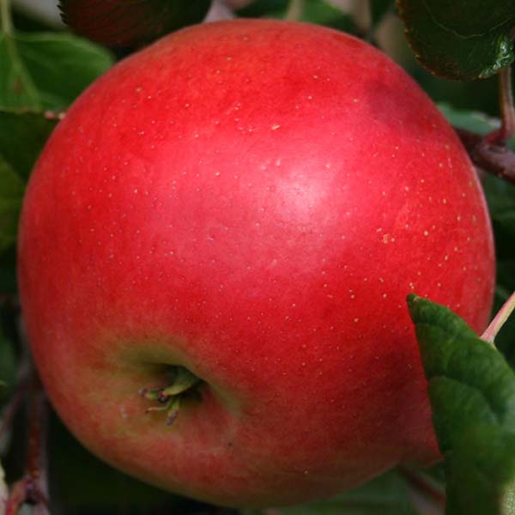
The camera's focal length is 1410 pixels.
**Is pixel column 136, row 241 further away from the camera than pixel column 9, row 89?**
no

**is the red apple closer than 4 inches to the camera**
no

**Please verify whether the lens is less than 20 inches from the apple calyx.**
yes

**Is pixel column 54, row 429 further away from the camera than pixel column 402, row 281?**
yes

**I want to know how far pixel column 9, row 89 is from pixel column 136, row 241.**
3.9 inches

